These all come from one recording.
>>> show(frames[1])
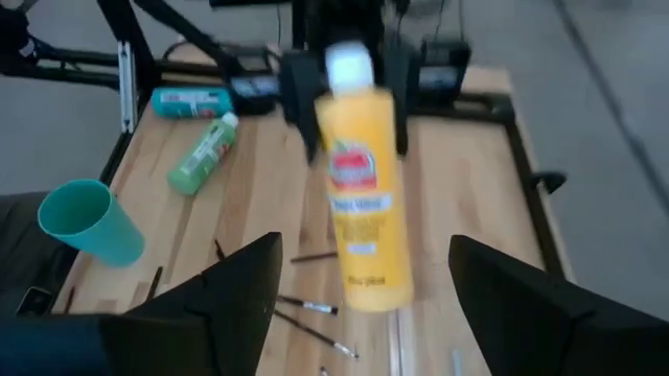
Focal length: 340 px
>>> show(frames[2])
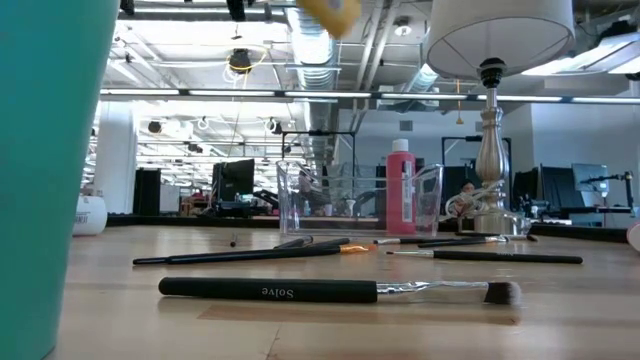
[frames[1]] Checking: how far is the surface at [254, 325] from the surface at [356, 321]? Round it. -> ~0.4 m
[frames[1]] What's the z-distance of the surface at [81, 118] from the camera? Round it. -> ~1.6 m
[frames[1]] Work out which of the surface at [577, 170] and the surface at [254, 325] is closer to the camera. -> The surface at [254, 325]
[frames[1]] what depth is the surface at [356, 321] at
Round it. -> ~0.5 m
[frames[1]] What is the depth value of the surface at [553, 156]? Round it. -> ~1.9 m
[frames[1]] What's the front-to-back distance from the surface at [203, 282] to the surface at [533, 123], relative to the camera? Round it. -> ~1.9 m
